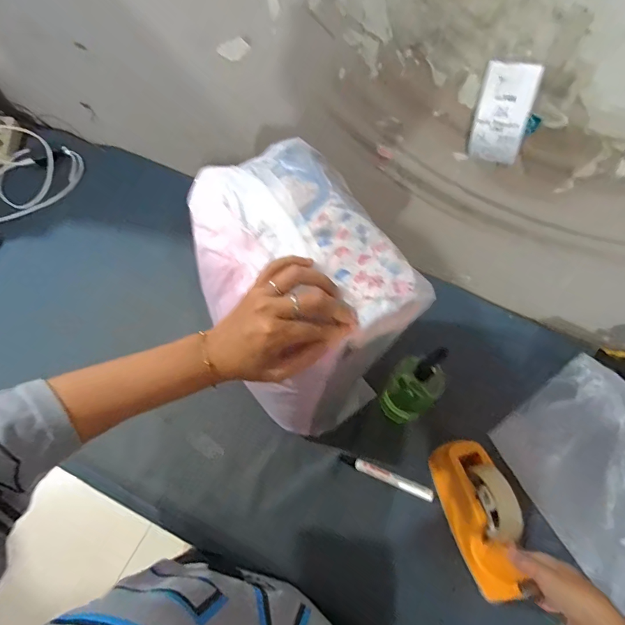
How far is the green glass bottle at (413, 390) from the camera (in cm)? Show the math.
Opposite edges: (384, 415), (448, 351)
True span across the view: about 13.6 cm
Apparent span = sqrt((448 - 384)^2 + (415 - 351)^2) = 91 px
Focal length: about 400 px
Depth = focal length * true span / apparent span = 400 * 13.6 / 91 = 59.8 cm
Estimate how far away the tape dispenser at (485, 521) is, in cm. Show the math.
Opposite edges: (455, 440), (517, 599)
True span across the view: about 23.3 cm
Apparent span = sqrt((517 - 455)^2 + (599 - 440)^2) = 171 px
Depth = focal length * true span / apparent span = 400 * 23.3 / 171 = 54.5 cm
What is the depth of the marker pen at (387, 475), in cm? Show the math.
Opposite edges: (340, 456), (434, 497)
True span across the view: about 15.9 cm
Apparent span = sqrt((434 - 340)^2 + (497 - 456)^2) = 103 px
Depth = focal length * true span / apparent span = 400 * 15.9 / 103 = 61.7 cm
